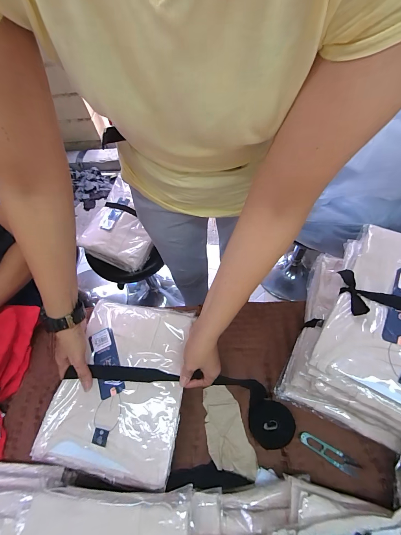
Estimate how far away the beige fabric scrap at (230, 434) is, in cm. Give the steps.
Edges: (215, 386), (247, 478)
Actual size: about 17.8 cm
Size in the image = sqrt((247 - 215)^2 + (478 - 386)^2) = 97 px
Focal length: about 260 px
Depth = focal length * actual size / size in the image = 260 * 17.8 / 97 = 47.7 cm
